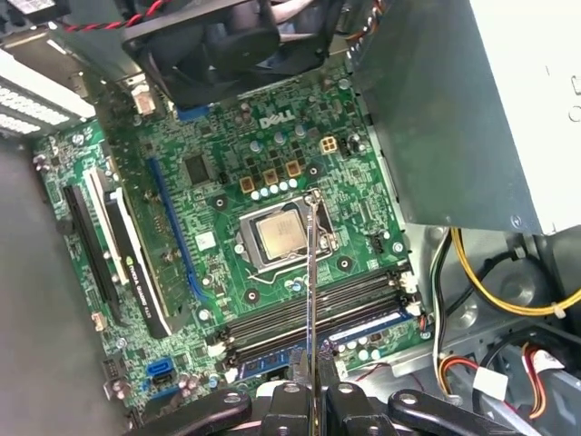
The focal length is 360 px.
Operator: Which of these two is further from the camera: pixel (116, 123), the processor socket at (277, 232)?
Robot: processor socket at (277, 232)
Operator: Which of these two is further from the camera: pixel (556, 123), pixel (55, 188)?
Robot: pixel (55, 188)
Operator: Which of these two is further from the camera: pixel (542, 299), pixel (573, 171)?
Robot: pixel (542, 299)
Operator: Which of these two is further from the camera: pixel (172, 184), pixel (117, 88)?
Robot: pixel (172, 184)
Operator: Straight-line distance, pixel (116, 123) to the processor socket at (277, 232), in cm? Number only.
Robot: 12.9
Operator: Find the real distance, not the image one, between pixel (55, 188) and pixel (117, 88). Give it in cm. Number only.
Robot: 9.5
Operator: What's the as-the-crow-flies distance from pixel (172, 184) to pixel (556, 123), in cm? Number only.
Robot: 23.5
